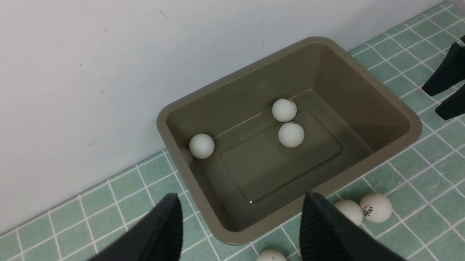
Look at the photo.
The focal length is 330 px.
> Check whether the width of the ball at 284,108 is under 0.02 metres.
Nope
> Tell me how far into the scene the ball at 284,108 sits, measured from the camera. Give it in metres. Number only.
0.524
